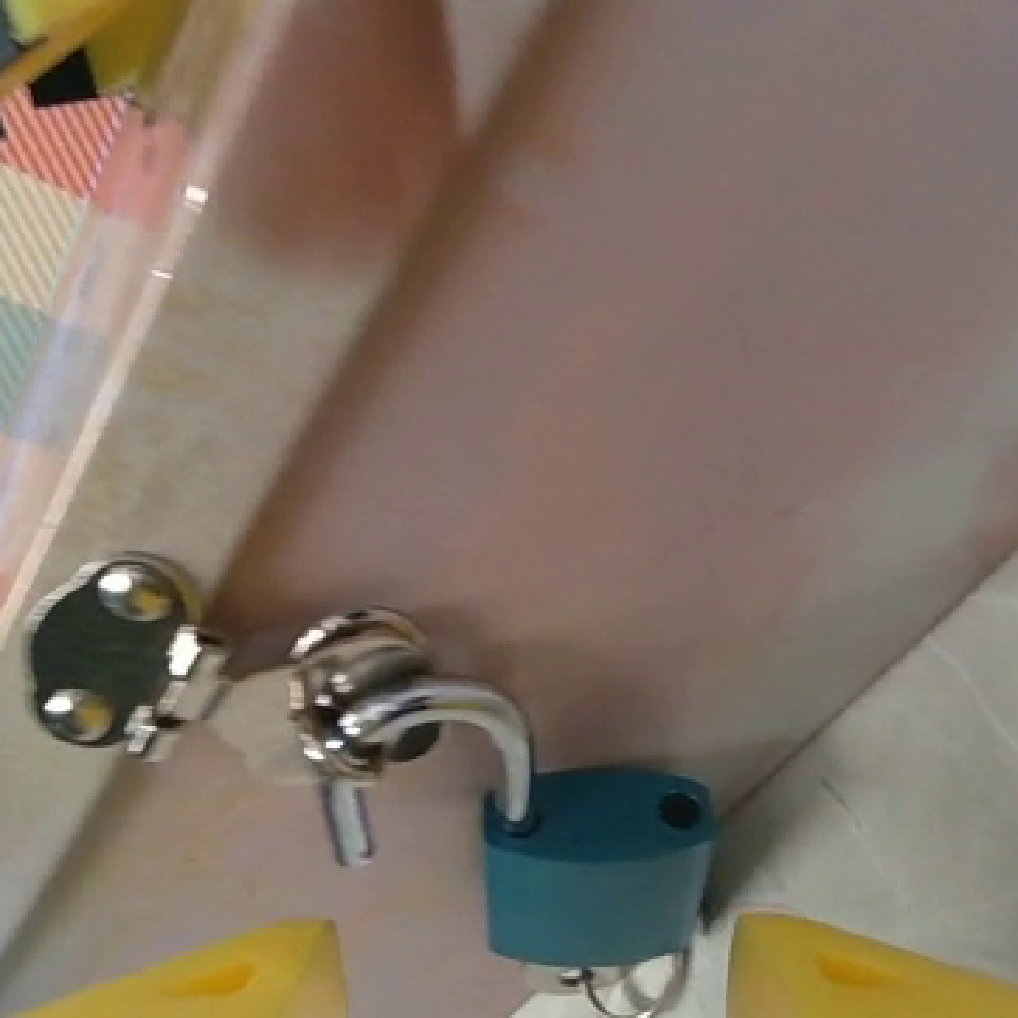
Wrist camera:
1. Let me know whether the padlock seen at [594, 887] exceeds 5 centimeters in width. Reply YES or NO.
NO
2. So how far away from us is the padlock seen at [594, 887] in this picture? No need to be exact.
11 centimeters
